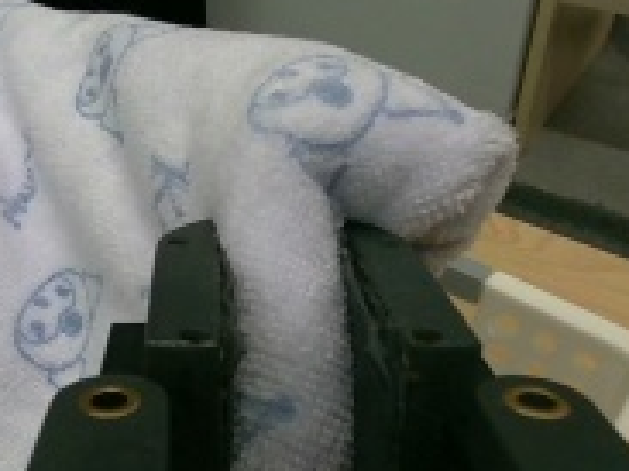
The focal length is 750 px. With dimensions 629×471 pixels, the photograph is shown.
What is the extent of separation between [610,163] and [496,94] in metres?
0.262

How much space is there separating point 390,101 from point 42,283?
0.231ft

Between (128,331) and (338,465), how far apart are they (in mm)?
30

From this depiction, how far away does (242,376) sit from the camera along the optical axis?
9.1 cm

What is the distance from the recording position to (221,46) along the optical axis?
125mm

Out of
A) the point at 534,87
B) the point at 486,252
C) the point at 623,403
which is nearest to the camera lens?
the point at 623,403

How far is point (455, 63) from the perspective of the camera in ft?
4.688

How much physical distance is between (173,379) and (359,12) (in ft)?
4.723

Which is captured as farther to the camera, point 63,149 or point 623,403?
point 623,403

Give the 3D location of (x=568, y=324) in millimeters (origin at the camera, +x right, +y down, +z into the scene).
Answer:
(91, 32, 285)

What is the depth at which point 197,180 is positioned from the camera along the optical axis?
11.2cm

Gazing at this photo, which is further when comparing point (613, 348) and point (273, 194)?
point (613, 348)

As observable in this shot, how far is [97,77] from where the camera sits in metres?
0.145

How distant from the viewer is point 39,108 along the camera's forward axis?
14.7 centimetres

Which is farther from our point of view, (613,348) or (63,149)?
(613,348)

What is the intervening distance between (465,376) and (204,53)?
7.3 centimetres

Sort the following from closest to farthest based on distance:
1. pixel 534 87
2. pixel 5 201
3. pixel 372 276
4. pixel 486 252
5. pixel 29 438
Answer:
pixel 372 276, pixel 29 438, pixel 5 201, pixel 486 252, pixel 534 87

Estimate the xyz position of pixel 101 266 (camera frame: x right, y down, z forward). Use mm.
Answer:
(-38, 5, 128)

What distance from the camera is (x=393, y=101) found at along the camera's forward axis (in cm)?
9.9

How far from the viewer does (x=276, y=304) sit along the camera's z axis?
3.62 inches

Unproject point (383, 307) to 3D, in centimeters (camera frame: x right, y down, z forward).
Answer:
(0.7, 0.8, 8.4)

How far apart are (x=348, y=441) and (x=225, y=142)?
4.3 centimetres

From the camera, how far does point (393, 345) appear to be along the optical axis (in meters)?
0.080
